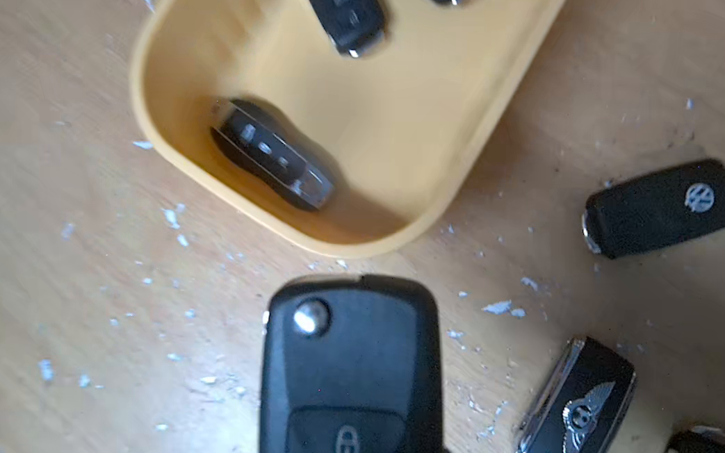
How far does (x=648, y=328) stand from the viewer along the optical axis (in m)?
0.24

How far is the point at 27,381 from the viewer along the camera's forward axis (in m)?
0.27

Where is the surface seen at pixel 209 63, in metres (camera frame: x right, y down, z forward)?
(-0.088, -0.087, 0.261)

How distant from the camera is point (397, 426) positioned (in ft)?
0.26

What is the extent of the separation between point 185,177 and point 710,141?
286mm

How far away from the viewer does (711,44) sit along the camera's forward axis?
257 mm

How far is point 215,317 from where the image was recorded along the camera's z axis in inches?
10.24

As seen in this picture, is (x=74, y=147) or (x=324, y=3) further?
(x=74, y=147)

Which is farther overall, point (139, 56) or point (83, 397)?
point (83, 397)

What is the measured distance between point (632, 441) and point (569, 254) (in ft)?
0.28

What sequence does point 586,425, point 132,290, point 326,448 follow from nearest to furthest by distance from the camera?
point 326,448 < point 586,425 < point 132,290

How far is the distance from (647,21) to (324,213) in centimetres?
20.1

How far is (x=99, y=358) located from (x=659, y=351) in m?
0.30

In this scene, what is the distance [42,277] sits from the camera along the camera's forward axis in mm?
275

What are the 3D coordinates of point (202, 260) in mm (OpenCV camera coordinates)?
(-94, 19, 267)

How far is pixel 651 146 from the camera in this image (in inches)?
9.90

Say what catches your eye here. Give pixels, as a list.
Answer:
- black car key (350, 373)

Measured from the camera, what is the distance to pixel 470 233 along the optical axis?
253 mm
